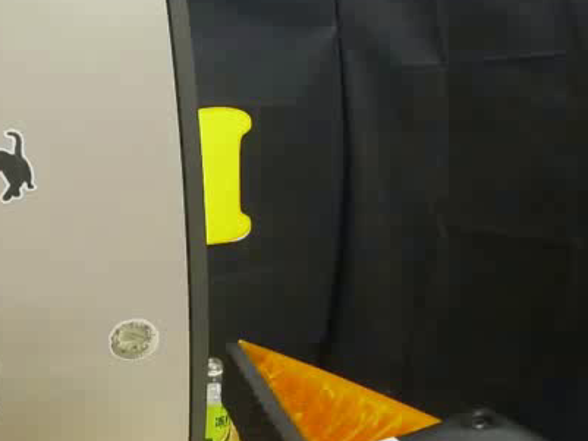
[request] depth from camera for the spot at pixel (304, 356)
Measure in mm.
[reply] 1214 millimeters
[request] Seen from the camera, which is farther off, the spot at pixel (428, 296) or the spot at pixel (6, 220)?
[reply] The spot at pixel (428, 296)
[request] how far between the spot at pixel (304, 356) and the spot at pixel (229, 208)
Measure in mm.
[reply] 520 millimeters
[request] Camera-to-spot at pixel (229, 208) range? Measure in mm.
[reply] 994 millimeters
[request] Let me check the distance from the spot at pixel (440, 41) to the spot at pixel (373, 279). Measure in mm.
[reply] 567 millimeters
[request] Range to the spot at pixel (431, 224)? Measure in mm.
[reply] 929 millimeters
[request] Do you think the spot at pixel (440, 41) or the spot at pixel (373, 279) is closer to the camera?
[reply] The spot at pixel (440, 41)
